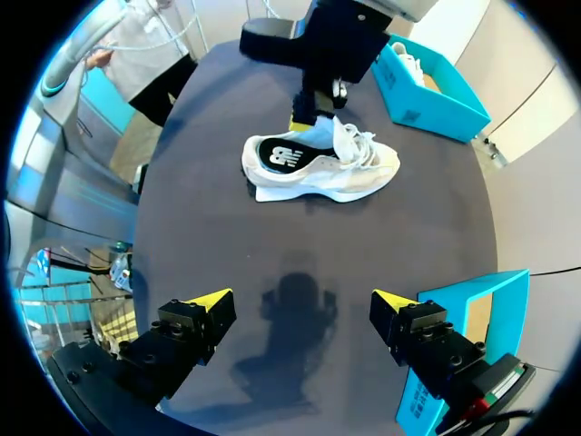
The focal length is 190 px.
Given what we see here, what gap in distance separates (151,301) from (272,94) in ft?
1.928

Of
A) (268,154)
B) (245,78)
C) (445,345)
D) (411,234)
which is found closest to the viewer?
(445,345)

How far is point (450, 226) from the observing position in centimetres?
34.8

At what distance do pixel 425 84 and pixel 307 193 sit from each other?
2.086 ft

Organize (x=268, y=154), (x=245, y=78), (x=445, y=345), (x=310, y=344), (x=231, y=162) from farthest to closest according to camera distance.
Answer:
(x=245, y=78) > (x=231, y=162) > (x=310, y=344) > (x=268, y=154) > (x=445, y=345)

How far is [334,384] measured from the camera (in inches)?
10.90

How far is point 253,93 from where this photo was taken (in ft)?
1.380

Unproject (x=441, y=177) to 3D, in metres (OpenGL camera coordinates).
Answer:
(0.344, 0.114, -0.374)

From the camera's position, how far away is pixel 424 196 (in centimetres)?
36.2

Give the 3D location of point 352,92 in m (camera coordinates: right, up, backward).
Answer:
(0.137, 0.363, -0.425)

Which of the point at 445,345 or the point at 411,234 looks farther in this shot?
the point at 411,234

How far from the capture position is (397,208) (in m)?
0.355

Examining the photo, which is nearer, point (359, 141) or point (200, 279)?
point (359, 141)

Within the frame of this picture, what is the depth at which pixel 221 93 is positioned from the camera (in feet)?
1.392

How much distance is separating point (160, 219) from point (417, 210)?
564 mm

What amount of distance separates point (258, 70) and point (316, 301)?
2.148ft

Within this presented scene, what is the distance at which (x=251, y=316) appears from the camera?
1.011 feet

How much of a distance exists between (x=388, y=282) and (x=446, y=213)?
0.222 m

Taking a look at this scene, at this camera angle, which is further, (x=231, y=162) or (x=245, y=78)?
(x=245, y=78)

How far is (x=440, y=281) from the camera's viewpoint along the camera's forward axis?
0.322m

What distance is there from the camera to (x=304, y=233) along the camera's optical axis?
34.2 centimetres

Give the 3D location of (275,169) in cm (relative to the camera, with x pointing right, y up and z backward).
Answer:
(-4.0, 8.0, -27.2)

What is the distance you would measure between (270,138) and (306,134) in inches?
2.33
